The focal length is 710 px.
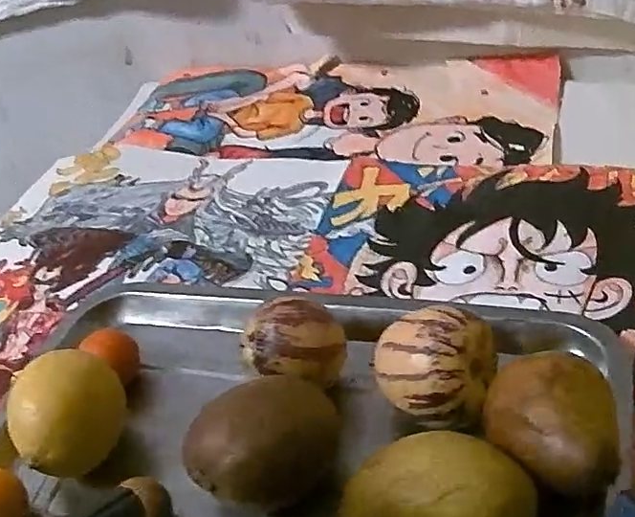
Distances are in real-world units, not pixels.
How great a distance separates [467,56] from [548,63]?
69 millimetres

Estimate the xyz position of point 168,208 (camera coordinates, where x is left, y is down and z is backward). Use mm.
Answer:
(104, -36, -496)

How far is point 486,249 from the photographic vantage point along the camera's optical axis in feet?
1.309

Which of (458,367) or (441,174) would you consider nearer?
(458,367)

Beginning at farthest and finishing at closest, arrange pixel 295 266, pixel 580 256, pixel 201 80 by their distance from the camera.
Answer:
1. pixel 201 80
2. pixel 295 266
3. pixel 580 256

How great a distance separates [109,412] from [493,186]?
27.3 centimetres

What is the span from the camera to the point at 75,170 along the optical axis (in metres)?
0.549

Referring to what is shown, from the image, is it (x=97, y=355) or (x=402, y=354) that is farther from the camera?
(x=97, y=355)

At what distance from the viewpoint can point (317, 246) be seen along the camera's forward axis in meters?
0.431

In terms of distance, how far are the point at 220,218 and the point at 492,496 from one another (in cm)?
30.3

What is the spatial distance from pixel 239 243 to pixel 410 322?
0.577 feet

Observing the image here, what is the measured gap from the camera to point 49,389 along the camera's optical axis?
299mm

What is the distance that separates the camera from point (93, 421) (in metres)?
0.301

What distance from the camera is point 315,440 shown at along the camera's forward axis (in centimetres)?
27.3

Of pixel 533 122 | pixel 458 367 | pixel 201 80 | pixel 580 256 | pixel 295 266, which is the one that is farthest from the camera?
pixel 201 80

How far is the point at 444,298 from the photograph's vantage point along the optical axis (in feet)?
1.242

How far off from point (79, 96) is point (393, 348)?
59.4 cm

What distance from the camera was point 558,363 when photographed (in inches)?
10.08

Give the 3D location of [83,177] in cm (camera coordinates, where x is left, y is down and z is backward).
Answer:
(18.3, -6.5, -53.8)

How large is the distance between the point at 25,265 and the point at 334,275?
21.1 centimetres

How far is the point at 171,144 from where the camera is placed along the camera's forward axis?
22.39 inches

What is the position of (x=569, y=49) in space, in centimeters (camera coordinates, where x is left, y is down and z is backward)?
(-20.3, -17.6, -54.6)

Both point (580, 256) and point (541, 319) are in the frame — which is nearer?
point (541, 319)
